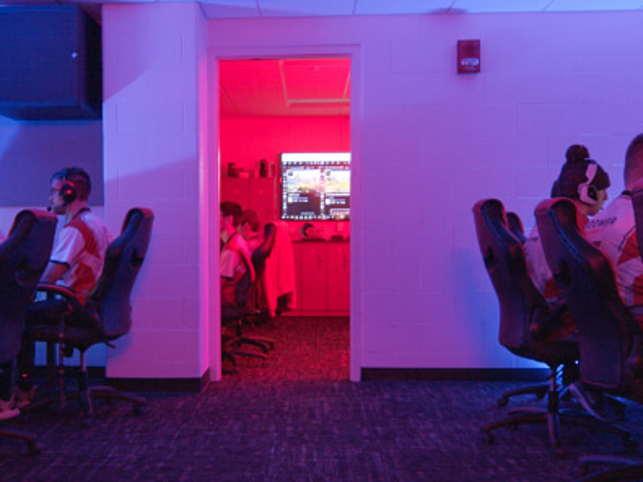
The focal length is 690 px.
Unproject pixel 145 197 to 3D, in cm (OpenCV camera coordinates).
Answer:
(-117, -28, 474)

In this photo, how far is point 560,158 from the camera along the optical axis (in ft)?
15.8

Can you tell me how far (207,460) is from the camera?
308 centimetres

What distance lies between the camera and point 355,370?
4900mm

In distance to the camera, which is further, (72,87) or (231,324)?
(231,324)

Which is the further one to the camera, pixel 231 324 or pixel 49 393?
pixel 231 324

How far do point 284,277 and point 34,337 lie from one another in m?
4.08

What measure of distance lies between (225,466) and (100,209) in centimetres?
260

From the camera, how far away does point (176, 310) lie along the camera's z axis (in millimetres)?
4702

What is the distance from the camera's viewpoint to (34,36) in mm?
4684

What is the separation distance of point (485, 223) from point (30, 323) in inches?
95.5

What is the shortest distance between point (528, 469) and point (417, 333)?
2.04 m

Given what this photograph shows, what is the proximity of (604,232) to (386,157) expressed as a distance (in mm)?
2341

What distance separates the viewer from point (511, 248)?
3215mm

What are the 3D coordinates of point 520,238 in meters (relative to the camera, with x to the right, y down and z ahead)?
(1.00, -0.01, 3.43)

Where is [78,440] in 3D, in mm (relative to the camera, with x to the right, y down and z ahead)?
(-1177, 977, 3431)

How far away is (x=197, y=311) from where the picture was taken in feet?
15.4

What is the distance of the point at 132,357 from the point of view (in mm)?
4704

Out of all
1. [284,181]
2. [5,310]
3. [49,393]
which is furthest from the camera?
[284,181]

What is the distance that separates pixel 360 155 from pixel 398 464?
8.23 feet

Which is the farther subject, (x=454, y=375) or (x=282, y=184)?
(x=282, y=184)

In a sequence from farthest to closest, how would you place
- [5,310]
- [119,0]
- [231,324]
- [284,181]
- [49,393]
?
[284,181] > [231,324] > [119,0] > [49,393] > [5,310]

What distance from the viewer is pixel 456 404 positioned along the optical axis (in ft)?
13.5
